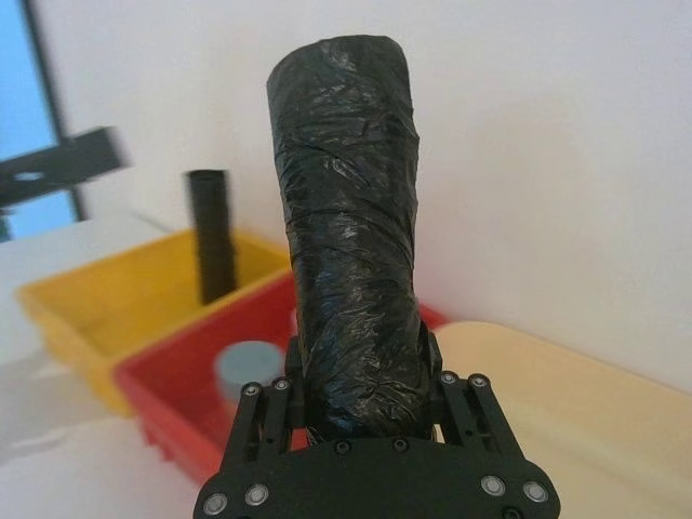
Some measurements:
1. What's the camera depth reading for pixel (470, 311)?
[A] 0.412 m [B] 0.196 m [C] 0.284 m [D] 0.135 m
A
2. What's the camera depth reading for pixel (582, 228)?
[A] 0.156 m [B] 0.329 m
B
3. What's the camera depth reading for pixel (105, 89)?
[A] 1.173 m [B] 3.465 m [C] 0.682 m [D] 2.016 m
C
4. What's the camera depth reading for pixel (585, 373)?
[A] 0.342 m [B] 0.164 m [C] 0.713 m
A
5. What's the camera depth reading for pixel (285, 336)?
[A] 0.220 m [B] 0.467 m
B
